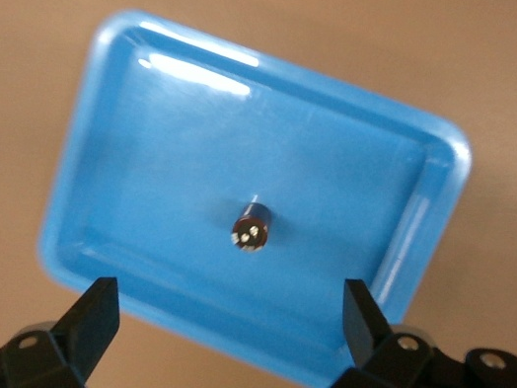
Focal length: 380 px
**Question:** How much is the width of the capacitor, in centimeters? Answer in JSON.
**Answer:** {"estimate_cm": 3}

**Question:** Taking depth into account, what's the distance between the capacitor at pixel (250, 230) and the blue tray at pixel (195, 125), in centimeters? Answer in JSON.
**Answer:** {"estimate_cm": 11}

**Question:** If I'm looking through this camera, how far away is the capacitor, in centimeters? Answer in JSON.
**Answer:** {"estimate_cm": 31}

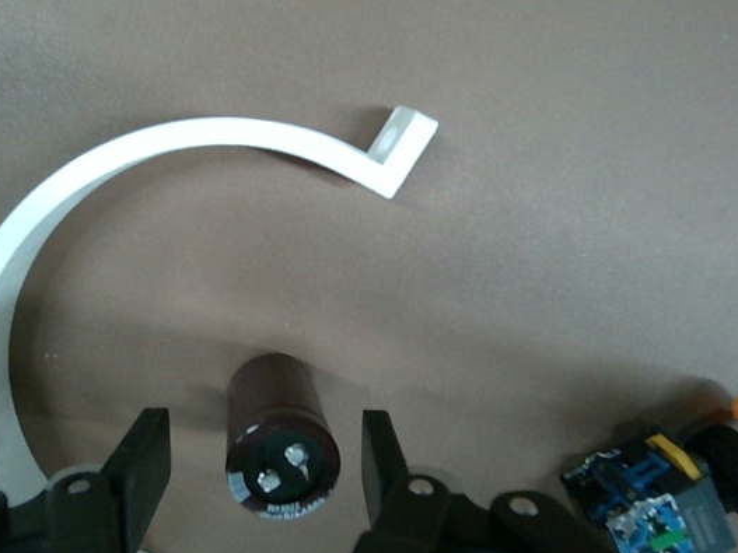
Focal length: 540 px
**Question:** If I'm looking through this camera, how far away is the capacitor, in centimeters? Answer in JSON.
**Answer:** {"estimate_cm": 13}

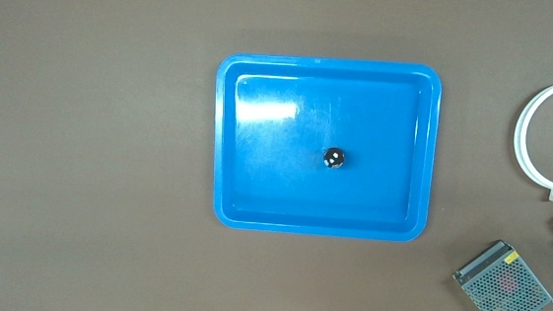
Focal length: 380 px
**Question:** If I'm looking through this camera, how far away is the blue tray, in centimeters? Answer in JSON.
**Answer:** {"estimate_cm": 60}

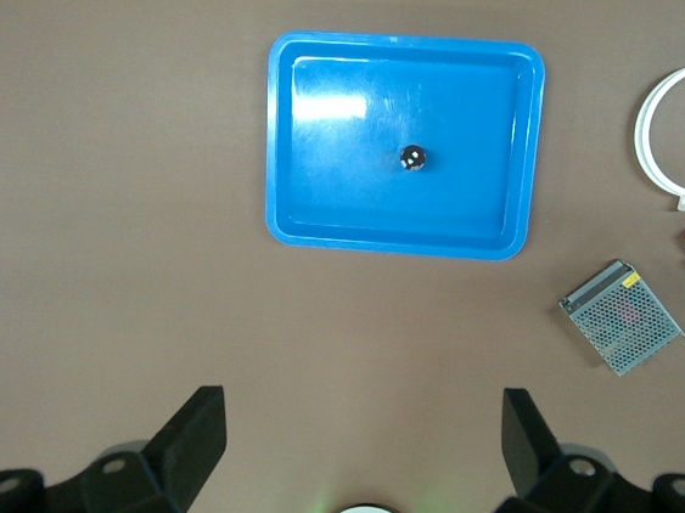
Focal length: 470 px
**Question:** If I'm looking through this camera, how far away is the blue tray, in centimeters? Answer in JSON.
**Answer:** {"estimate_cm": 60}

